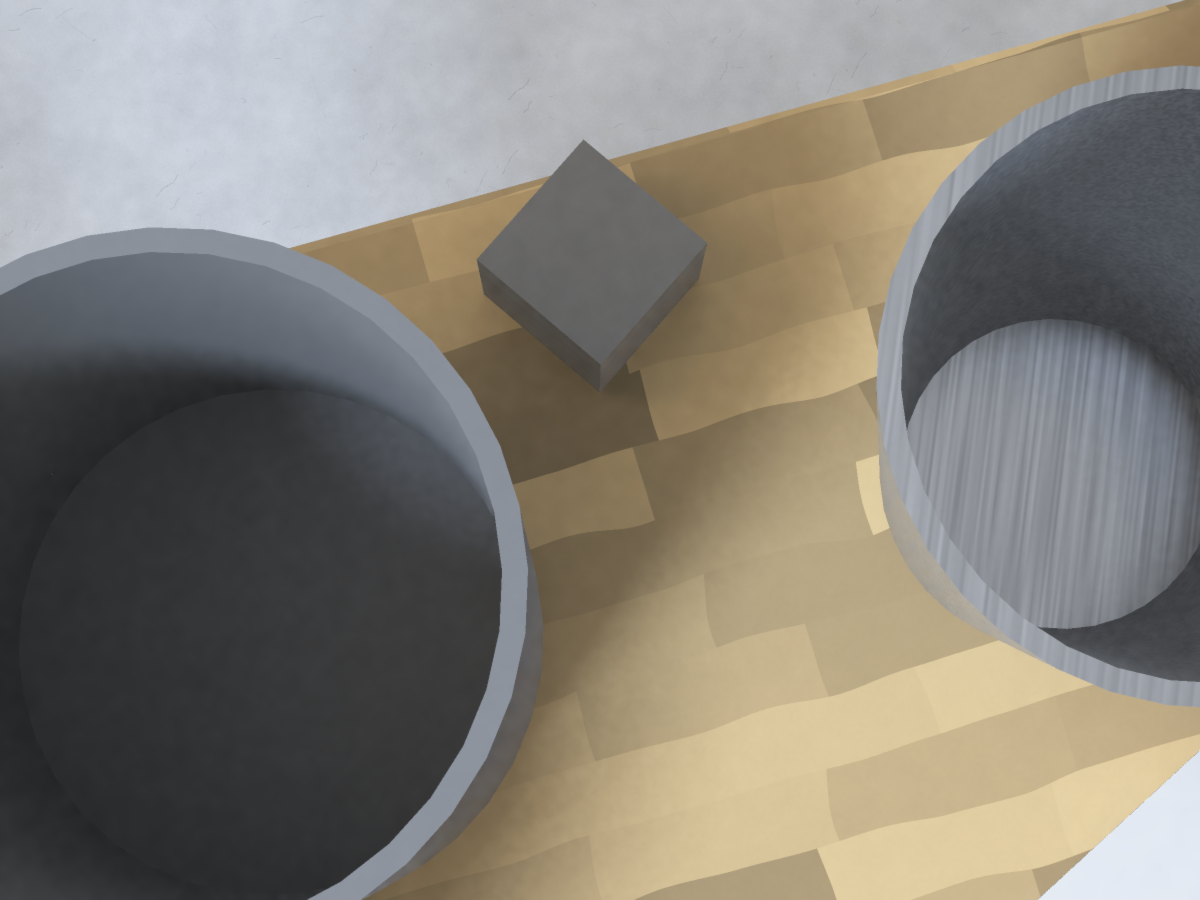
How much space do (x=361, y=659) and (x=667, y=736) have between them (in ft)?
0.164

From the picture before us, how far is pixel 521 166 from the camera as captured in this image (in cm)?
107.9

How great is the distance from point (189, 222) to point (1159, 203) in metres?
0.816

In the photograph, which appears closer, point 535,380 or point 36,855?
point 36,855

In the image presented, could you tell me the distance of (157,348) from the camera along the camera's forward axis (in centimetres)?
31.2

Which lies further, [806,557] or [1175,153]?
[806,557]

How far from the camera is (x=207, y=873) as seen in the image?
343mm

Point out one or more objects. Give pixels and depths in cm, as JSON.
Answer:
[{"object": "cube", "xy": [591, 265], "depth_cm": 33.6}]

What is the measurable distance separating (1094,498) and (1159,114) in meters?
0.086

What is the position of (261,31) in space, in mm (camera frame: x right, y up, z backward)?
(-166, 206, -1088)

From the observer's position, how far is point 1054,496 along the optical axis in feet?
1.158

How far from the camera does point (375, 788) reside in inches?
13.60

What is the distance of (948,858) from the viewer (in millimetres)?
348

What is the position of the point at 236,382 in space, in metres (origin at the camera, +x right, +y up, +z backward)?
(-0.057, 0.011, -0.346)

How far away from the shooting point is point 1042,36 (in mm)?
1090

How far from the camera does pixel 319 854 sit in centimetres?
34.4

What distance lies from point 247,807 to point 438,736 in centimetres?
3.2

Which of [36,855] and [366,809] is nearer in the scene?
[36,855]
